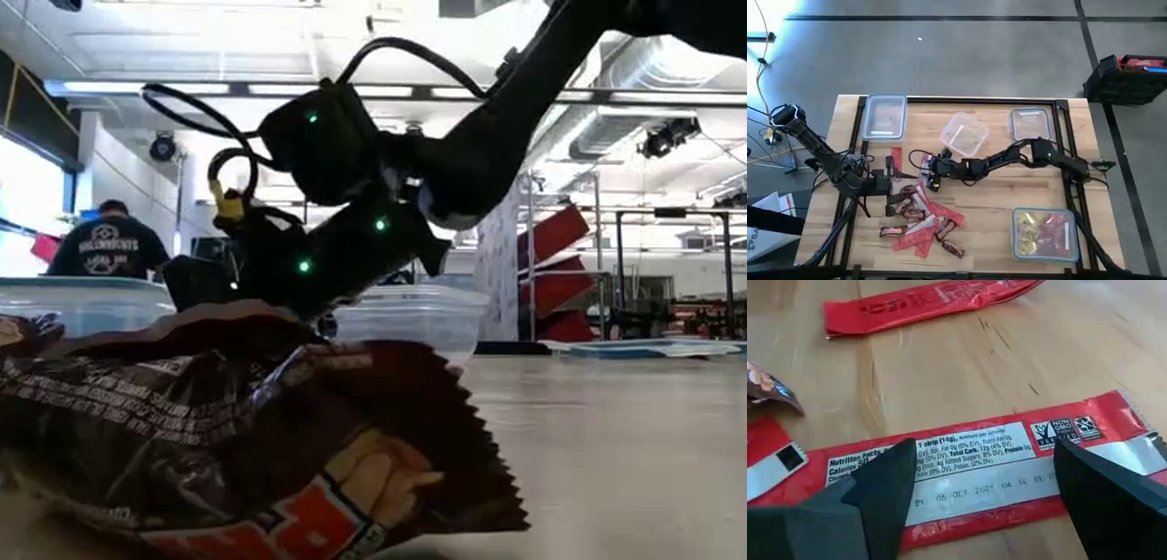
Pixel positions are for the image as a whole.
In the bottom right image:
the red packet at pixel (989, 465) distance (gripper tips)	0.7 centimetres
